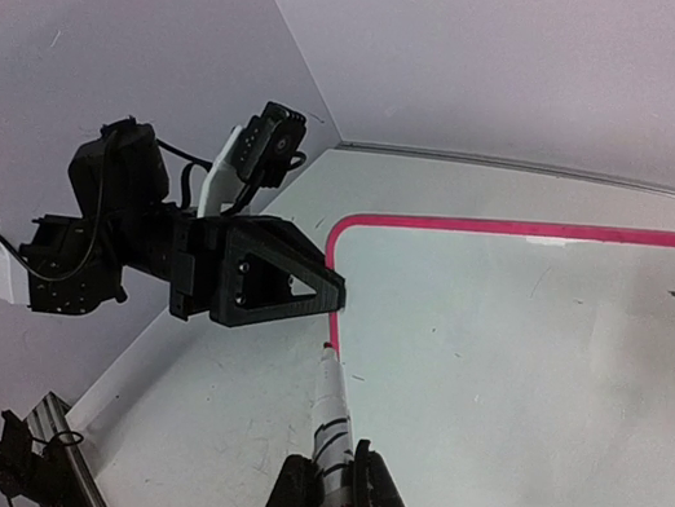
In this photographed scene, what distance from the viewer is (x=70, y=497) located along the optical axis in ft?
1.49

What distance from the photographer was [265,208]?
0.82m

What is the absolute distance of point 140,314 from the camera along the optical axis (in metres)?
0.71

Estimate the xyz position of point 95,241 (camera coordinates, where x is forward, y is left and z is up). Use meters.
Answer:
(0.301, 0.182, 0.009)

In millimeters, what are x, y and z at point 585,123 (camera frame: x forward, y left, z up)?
(516, -331, 172)

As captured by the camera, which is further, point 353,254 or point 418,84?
point 418,84

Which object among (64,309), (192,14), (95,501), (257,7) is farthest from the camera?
(257,7)

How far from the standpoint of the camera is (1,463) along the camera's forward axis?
38.5cm

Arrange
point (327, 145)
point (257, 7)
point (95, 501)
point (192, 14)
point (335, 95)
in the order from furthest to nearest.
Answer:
point (327, 145)
point (335, 95)
point (257, 7)
point (192, 14)
point (95, 501)

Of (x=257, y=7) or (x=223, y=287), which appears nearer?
(x=223, y=287)

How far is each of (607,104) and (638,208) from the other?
0.14 meters

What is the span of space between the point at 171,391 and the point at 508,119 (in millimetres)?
616

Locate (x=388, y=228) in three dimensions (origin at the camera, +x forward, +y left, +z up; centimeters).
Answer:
(24.1, -2.8, 1.4)

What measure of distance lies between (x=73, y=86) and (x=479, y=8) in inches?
22.79

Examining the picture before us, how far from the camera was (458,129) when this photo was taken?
0.69 metres

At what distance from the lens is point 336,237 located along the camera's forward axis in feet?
0.84

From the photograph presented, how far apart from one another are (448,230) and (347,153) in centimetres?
65.9

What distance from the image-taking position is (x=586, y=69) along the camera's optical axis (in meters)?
0.46

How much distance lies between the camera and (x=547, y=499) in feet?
0.64

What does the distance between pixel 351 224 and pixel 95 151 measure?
0.19m

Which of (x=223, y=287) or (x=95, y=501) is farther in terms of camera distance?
(x=95, y=501)

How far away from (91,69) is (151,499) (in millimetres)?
597

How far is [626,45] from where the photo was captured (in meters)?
0.40
